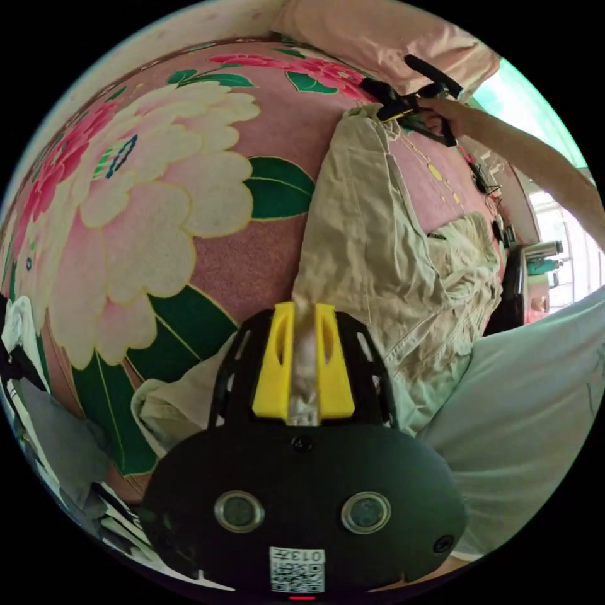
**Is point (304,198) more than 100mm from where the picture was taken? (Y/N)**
Y

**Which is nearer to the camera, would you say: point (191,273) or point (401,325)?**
point (191,273)

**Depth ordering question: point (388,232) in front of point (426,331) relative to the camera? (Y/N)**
Y

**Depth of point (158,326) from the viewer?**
150mm

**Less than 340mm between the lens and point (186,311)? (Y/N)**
Y

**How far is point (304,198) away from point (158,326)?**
230mm

